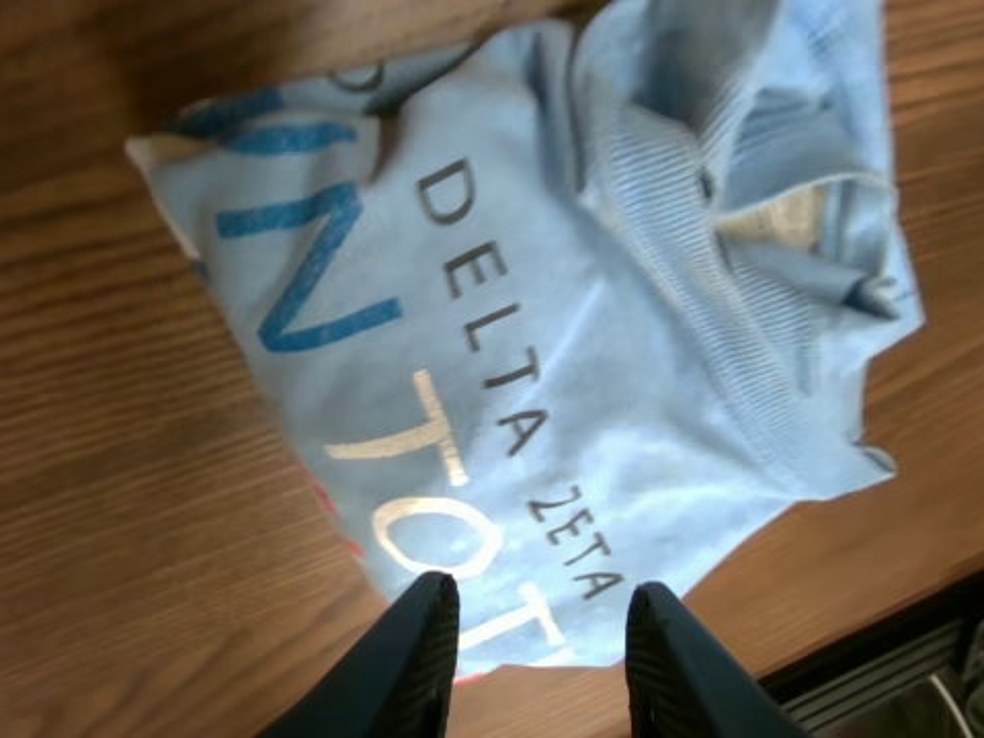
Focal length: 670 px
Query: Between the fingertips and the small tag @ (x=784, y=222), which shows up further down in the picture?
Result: The fingertips.
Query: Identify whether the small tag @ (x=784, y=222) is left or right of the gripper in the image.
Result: Right.
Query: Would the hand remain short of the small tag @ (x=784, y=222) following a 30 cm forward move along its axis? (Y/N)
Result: N.
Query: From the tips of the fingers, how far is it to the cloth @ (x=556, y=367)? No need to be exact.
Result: 0.08 m.
